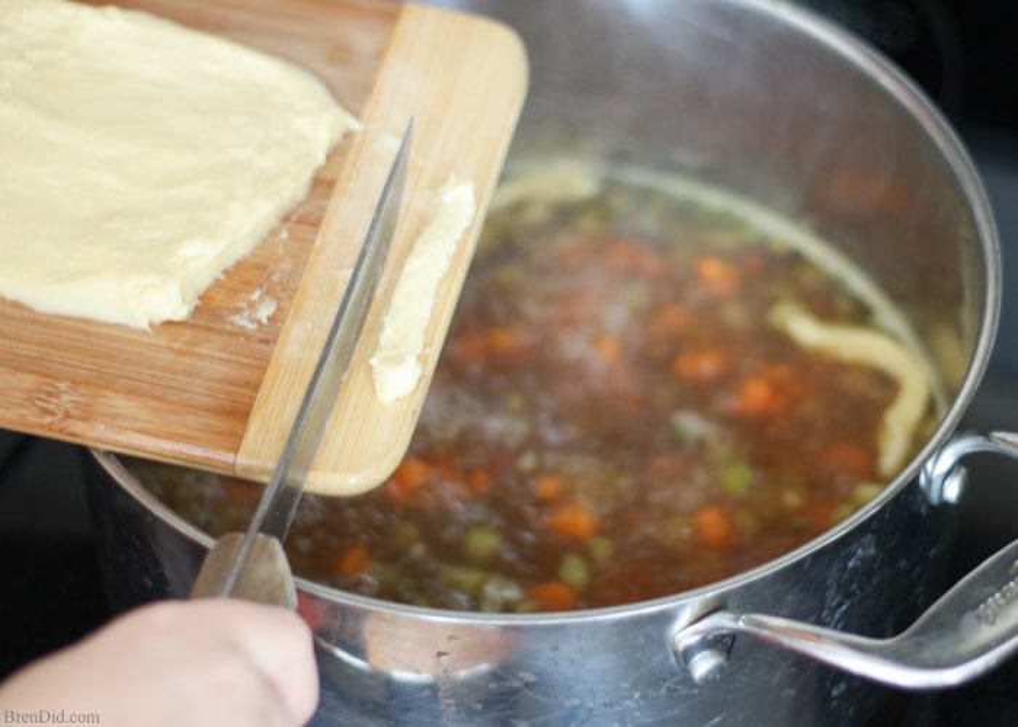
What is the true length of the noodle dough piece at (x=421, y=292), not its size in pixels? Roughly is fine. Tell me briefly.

Roughly 3 inches.

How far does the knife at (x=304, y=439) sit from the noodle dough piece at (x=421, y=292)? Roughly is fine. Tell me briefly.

Around 3 inches.

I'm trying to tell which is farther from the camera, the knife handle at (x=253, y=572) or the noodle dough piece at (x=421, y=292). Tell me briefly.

The noodle dough piece is deeper.

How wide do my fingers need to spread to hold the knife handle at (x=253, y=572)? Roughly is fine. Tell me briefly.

Around 1 inch across.

